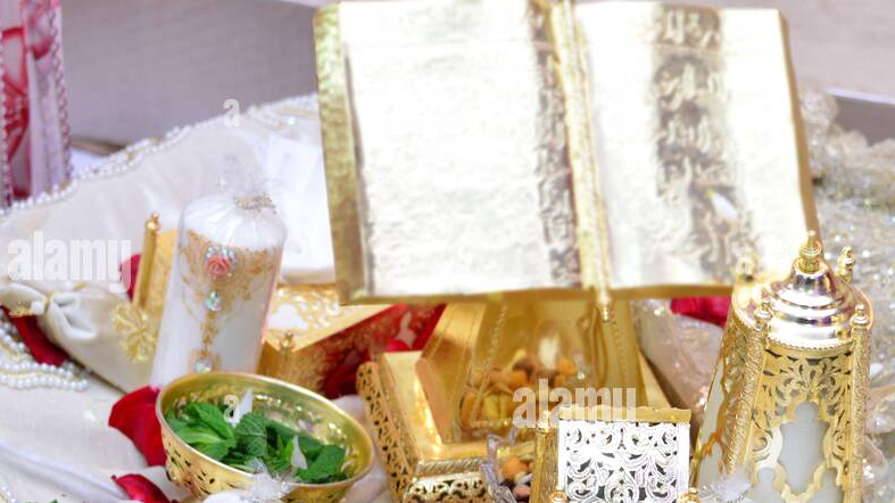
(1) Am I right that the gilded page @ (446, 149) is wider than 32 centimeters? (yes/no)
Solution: no
